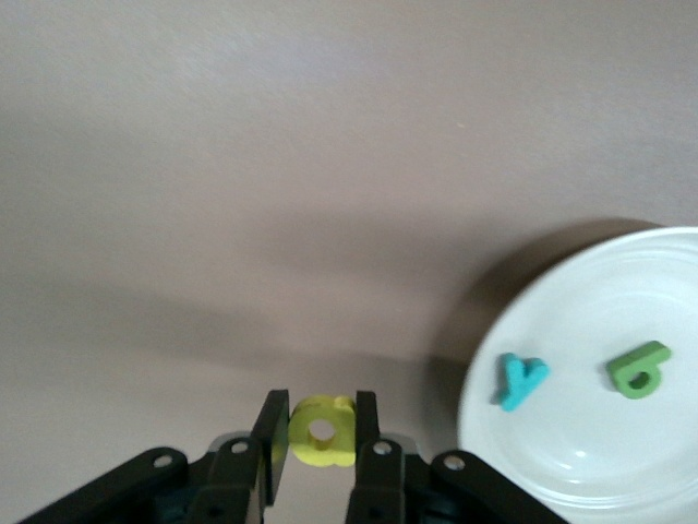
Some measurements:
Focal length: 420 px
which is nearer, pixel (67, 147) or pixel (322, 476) pixel (67, 147)
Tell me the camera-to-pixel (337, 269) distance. roughly 22 centimetres
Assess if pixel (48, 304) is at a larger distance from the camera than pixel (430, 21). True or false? true
